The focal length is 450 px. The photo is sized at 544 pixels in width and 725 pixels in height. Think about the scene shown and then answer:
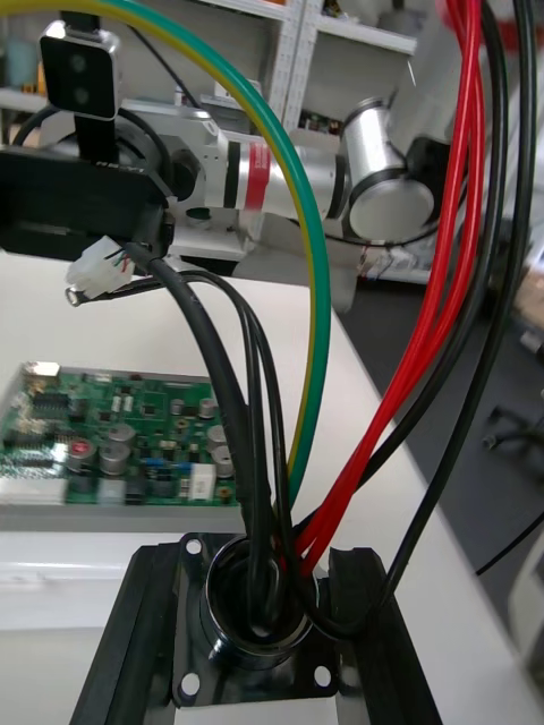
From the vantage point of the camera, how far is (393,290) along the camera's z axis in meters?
3.127

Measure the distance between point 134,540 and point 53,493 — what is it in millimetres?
61

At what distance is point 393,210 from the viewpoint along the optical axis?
1.393 ft

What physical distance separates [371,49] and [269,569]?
10.744 feet

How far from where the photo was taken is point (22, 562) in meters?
0.286

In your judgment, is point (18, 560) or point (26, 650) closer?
point (18, 560)

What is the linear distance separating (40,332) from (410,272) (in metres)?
2.693

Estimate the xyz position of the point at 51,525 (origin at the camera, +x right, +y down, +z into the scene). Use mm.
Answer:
(-135, 103, 275)

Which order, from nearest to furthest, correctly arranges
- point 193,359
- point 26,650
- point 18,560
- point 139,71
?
point 18,560 → point 26,650 → point 193,359 → point 139,71

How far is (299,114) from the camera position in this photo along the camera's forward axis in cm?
262.1

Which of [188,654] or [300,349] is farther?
[300,349]

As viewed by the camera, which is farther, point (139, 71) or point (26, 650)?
point (139, 71)

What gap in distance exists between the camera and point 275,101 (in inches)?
93.75

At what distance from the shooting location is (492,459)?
5.725ft

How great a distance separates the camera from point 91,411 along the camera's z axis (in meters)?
0.359

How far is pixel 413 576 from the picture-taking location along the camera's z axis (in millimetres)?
452

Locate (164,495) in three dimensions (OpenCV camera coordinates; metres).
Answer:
(-0.069, 0.091, 0.298)

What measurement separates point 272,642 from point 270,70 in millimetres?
2770

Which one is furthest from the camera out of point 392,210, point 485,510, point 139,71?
point 139,71

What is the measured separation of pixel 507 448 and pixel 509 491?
25.7 cm

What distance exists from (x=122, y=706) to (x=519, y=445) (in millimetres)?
2097

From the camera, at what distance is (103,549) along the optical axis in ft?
0.948

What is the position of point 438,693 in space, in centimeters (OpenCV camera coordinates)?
(14.0, 27.5, 36.2)
